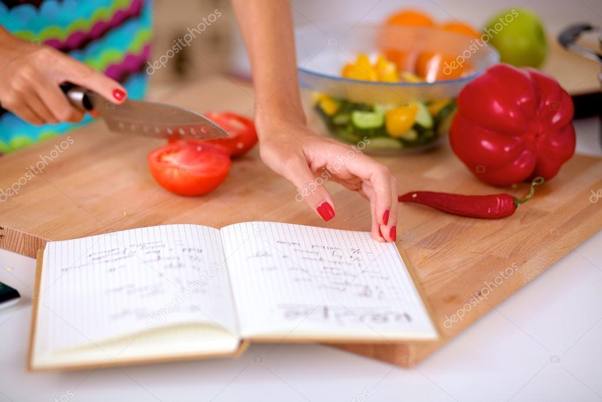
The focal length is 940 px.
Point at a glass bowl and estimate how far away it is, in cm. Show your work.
Position in the image: (388, 98)
Edges: (303, 91), (498, 60)
Apparent span = √((498 − 303)² + (91 − 60)²) = 197 px
Actual span ≈ 20.5 cm
Distance = focal length × actual span ÷ apparent span = 940 × 20.5 ÷ 197 = 97.8 cm
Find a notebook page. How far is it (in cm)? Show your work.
Position in the image: (321, 285)
Edges: (227, 262), (425, 309)
Apparent span = √((425 − 227)² + (309 − 262)²) = 204 px
Actual span ≈ 15.3 cm
Distance = focal length × actual span ÷ apparent span = 940 × 15.3 ÷ 204 = 70.5 cm
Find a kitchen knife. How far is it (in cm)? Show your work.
Position in the image: (146, 116)
Edges: (60, 87), (227, 135)
Apparent span = √((227 − 60)² + (135 − 87)²) = 174 px
Actual span ≈ 16.2 cm
Distance = focal length × actual span ÷ apparent span = 940 × 16.2 ÷ 174 = 87.5 cm
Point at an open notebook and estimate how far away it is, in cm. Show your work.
Position in the image: (216, 294)
Edges: (35, 303), (415, 285)
Apparent span = √((415 − 35)² + (303 − 285)²) = 380 px
Actual span ≈ 27.9 cm
Distance = focal length × actual span ÷ apparent span = 940 × 27.9 ÷ 380 = 69.0 cm
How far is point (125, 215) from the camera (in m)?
0.834
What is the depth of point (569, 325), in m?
0.733
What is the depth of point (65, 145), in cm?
96.0
